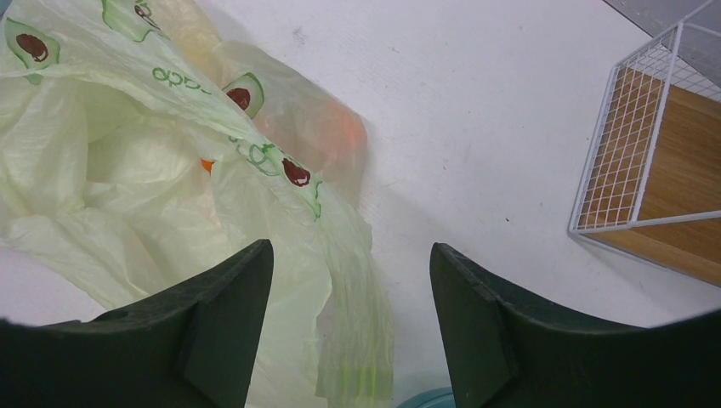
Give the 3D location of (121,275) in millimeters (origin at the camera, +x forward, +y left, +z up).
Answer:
(266, 172, -53)

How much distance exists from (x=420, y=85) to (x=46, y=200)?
36.1 cm

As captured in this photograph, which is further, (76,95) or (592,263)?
(592,263)

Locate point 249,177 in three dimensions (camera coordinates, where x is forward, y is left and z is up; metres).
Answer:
(0.246, 0.072, 0.018)

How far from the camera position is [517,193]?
1.248 feet

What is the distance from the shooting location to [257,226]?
10.02 inches

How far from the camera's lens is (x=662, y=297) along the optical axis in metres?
0.37

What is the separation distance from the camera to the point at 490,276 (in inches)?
4.11

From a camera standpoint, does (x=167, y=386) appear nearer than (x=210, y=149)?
Yes

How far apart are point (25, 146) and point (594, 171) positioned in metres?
0.52

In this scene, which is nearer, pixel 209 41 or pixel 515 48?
pixel 209 41

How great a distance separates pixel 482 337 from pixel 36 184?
36.8 centimetres

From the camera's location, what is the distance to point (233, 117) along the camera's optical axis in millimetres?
226

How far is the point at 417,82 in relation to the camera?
0.39 m

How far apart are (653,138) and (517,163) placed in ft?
0.37

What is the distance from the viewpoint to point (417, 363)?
0.35 metres

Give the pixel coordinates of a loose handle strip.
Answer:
[365,314]

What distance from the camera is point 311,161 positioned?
30.1 cm
